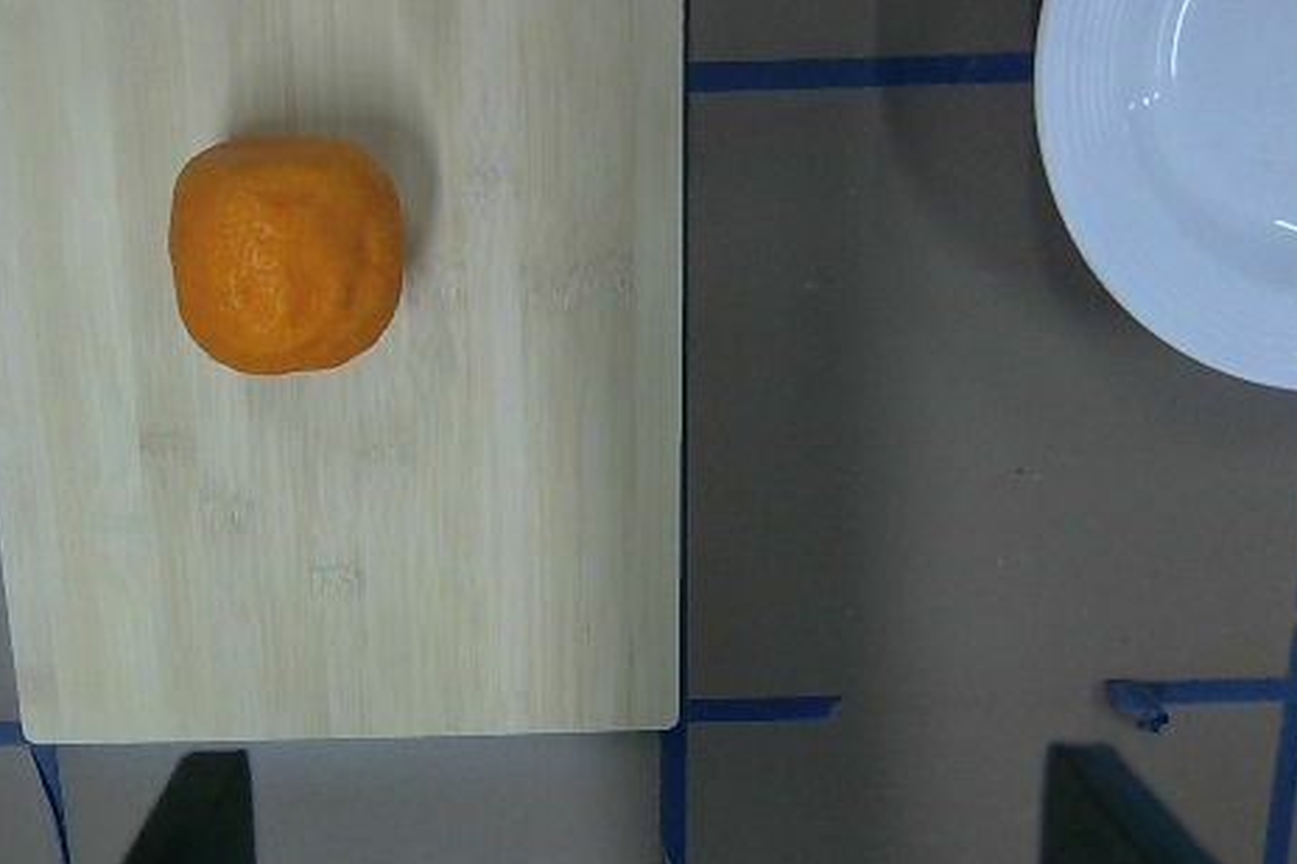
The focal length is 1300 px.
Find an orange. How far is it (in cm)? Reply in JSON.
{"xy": [283, 225], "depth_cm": 37.0}
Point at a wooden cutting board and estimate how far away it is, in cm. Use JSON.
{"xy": [412, 541], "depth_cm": 46.5}
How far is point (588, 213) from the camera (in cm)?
44.0
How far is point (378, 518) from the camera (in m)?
0.463
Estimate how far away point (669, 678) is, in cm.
48.0
